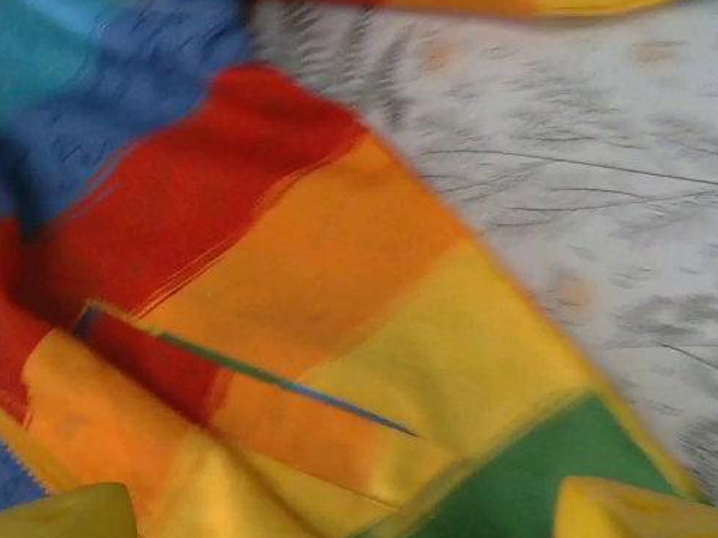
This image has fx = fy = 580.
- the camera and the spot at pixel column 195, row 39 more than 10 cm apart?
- yes
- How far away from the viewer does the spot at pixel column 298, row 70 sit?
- roughly 23.6 cm
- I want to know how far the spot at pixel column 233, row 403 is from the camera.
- roughly 19.4 cm
